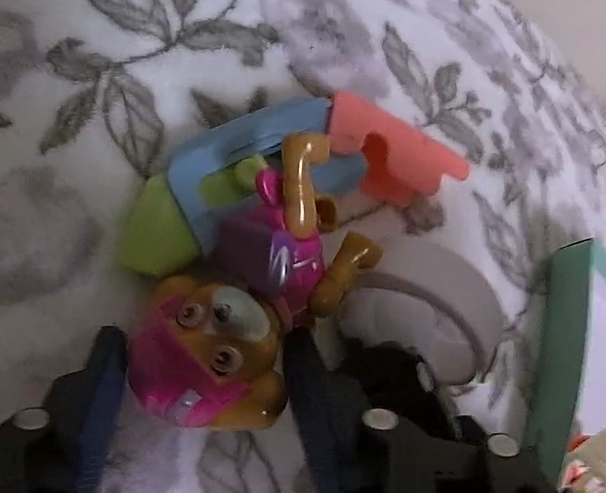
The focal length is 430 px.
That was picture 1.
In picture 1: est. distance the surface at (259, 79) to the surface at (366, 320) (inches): 3.9
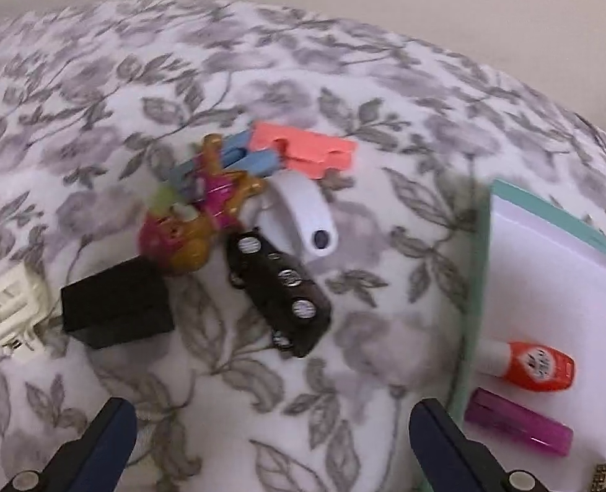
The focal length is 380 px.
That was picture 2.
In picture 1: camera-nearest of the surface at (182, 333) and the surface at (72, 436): surface at (72, 436)
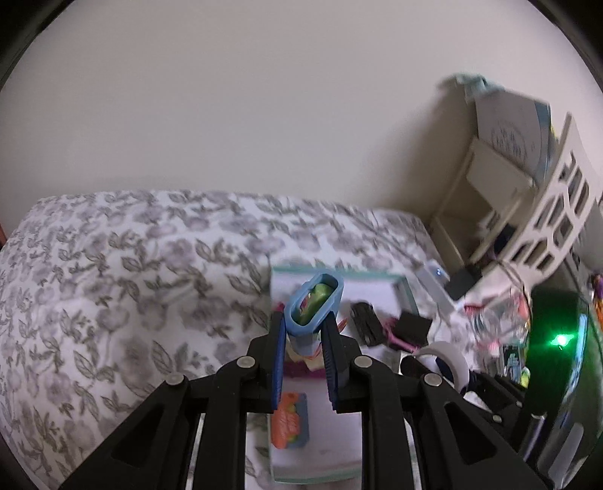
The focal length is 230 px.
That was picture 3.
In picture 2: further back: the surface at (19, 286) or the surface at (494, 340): surface at (494, 340)
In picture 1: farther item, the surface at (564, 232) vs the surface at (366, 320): surface at (564, 232)
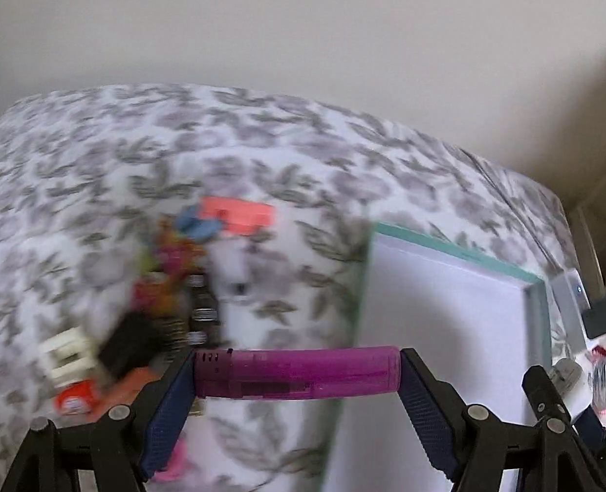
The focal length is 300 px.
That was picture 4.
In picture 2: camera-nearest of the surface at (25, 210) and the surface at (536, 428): surface at (536, 428)
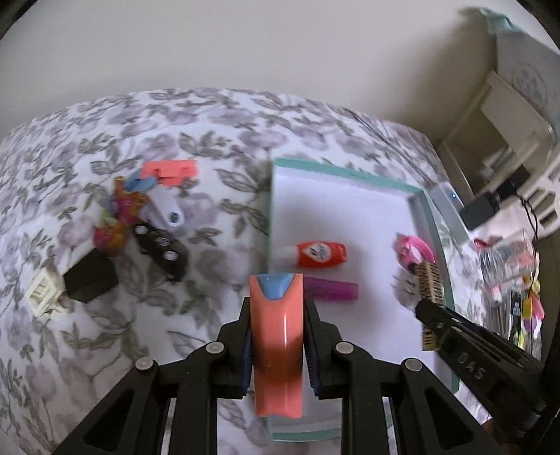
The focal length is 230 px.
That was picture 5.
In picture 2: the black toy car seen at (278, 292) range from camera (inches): 7.1
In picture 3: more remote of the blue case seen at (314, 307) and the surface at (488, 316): surface at (488, 316)
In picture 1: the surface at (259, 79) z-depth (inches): 6.3
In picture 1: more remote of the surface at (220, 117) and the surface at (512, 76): surface at (512, 76)
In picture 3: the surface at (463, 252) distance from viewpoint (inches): 19.8
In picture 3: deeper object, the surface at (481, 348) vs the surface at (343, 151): surface at (343, 151)
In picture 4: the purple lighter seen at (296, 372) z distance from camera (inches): 3.8
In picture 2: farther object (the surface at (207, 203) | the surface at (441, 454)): surface at (207, 203)
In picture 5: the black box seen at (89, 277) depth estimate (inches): 5.9
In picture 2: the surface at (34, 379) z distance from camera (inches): 6.7
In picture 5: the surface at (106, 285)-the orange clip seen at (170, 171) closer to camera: surface at (106, 285)
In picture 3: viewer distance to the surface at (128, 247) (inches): 13.6
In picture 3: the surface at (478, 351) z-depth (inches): 12.6
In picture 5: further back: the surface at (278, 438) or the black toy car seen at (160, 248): black toy car seen at (160, 248)
